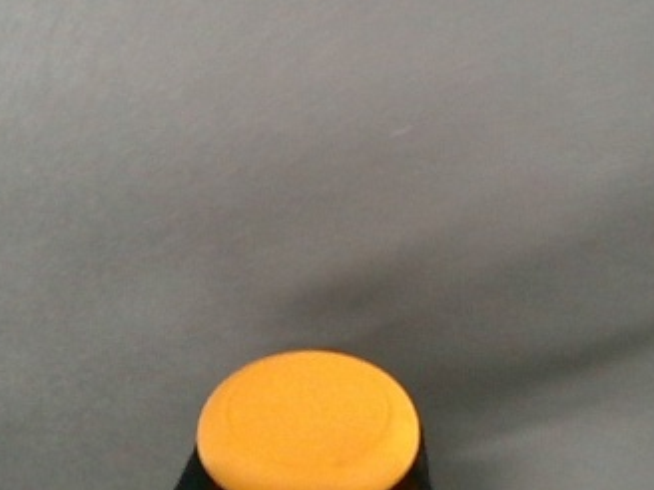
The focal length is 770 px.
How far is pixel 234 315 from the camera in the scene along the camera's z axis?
0.563 feet

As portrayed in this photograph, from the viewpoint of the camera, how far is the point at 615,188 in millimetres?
155

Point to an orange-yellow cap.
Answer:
(308, 429)

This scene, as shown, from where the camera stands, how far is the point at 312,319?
6.73 inches

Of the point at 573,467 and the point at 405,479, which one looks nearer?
the point at 405,479

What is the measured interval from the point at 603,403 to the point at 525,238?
4.6cm

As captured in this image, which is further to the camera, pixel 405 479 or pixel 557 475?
pixel 557 475

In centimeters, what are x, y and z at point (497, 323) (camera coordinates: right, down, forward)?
(3.7, 1.7, 16.9)

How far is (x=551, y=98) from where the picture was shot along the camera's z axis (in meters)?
0.15

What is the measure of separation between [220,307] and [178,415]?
0.03 meters

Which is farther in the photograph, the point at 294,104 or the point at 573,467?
the point at 573,467

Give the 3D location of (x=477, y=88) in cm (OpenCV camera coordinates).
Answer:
(2.9, -3.1, 14.8)

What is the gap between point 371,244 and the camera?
6.41 inches

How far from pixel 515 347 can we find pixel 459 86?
0.197 ft

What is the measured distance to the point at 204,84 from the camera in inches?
5.95

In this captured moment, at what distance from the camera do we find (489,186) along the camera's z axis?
156 millimetres

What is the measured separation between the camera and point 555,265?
0.16 meters

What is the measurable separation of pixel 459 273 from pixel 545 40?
0.05m
